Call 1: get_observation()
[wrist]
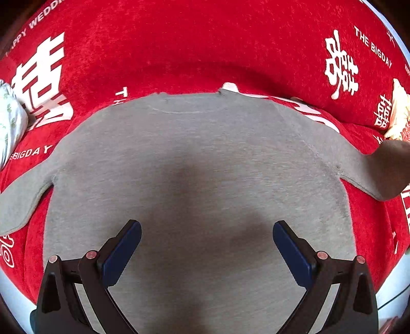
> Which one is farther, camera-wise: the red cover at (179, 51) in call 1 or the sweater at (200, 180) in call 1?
The red cover.
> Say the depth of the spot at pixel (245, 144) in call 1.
Approximately 20.2 cm.
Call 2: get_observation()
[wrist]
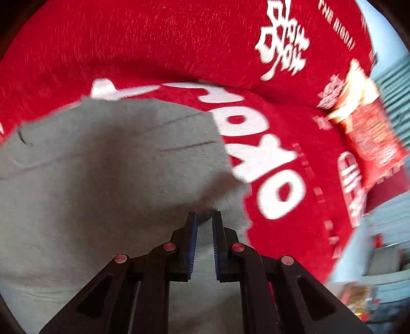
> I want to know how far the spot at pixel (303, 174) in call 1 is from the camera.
Approximately 17.7 cm.
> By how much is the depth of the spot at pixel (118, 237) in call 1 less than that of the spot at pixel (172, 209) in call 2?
5.2 cm.
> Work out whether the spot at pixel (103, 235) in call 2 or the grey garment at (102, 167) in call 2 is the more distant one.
The grey garment at (102, 167) in call 2.
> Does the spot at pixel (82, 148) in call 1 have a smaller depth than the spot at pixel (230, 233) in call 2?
No.
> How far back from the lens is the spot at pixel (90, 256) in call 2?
Approximately 9.1 cm.
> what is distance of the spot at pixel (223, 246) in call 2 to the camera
Approximately 8.0 cm.
